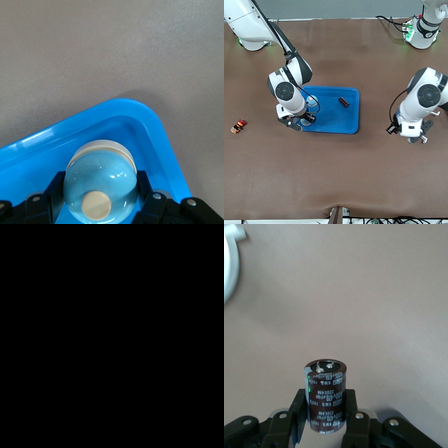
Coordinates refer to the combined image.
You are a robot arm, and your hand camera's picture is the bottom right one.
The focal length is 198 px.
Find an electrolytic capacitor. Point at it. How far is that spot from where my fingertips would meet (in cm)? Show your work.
Where the fingertips would meet: pixel (325, 407), depth ≈ 16.4 cm
Electrolytic capacitor: pixel (324, 394), depth ≈ 13.5 cm
Ahead = object depth - fingertip depth = 13.5 - 16.4 = -2.9 cm
Right of the fingertips ≈ 0.1 cm
Down from the fingertips ≈ -2.0 cm
Distance = √(ahead² + right² + down²) = √((-2.9)² + 0.1² + (-2.0)²) = 3.5 cm
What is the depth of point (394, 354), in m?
0.31
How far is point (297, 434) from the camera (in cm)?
12.5
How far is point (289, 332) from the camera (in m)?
0.30
